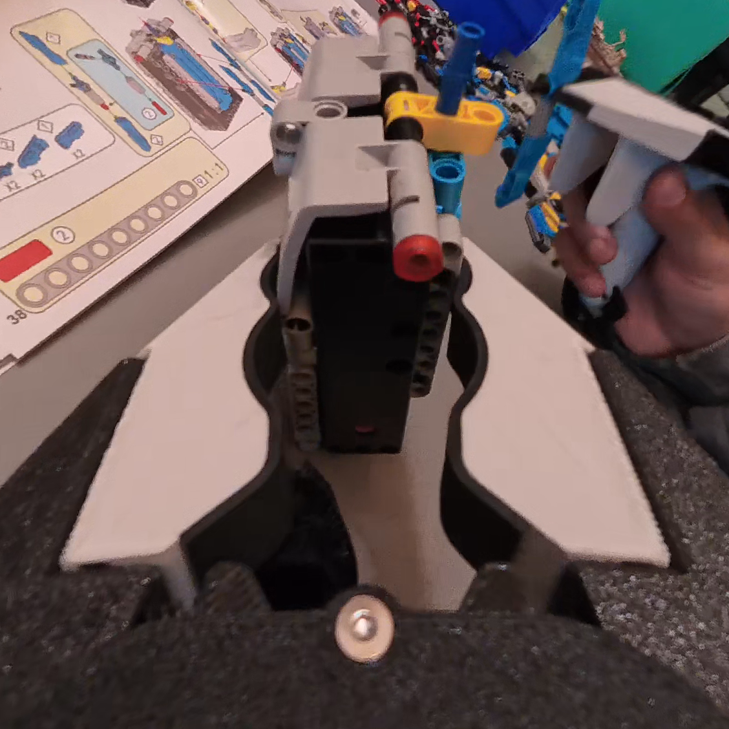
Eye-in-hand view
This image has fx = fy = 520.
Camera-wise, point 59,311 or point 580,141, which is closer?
Point 59,311 is nearer.
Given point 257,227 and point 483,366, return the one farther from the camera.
I think point 257,227.
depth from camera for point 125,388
The camera is 0.087 m from point 125,388.
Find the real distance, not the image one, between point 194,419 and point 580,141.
0.231 m
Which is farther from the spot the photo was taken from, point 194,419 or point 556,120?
Point 556,120 is further away.
